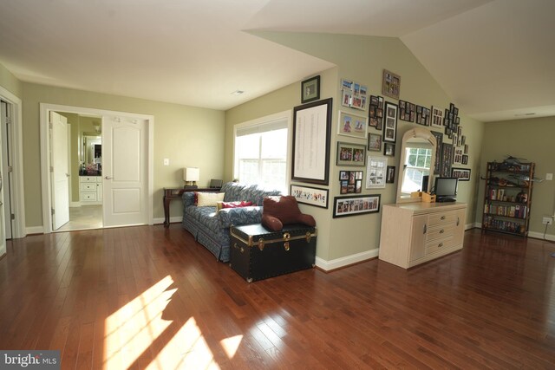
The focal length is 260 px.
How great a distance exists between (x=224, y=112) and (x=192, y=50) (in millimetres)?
2966

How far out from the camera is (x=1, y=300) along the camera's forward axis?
2.23 meters

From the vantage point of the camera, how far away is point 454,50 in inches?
147

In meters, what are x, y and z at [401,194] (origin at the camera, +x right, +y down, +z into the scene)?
(1.86, 0.14, 3.89)

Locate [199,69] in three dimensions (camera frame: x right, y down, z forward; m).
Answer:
(-0.98, -1.45, 3.27)

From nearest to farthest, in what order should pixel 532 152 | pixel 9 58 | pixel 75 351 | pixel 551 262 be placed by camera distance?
pixel 75 351 → pixel 9 58 → pixel 551 262 → pixel 532 152

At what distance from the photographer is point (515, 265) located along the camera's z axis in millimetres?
3635

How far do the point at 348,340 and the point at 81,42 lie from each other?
3655mm

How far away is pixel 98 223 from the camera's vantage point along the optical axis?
5.00m

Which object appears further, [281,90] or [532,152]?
[532,152]

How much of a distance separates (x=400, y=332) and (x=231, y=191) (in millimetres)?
3328

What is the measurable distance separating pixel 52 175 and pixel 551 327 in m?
6.58

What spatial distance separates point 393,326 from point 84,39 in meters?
3.85

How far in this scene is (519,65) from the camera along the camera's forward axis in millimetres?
3695

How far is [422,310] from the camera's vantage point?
237 centimetres

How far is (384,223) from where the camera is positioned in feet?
11.8

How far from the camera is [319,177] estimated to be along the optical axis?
3.20 m

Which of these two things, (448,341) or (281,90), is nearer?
(448,341)

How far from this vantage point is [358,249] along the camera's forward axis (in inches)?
137

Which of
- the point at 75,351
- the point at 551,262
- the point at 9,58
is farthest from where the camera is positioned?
the point at 551,262

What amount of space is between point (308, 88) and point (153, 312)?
2.94m

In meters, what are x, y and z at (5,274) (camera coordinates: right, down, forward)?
(-2.84, 0.93, 2.72)

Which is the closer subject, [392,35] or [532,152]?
[392,35]
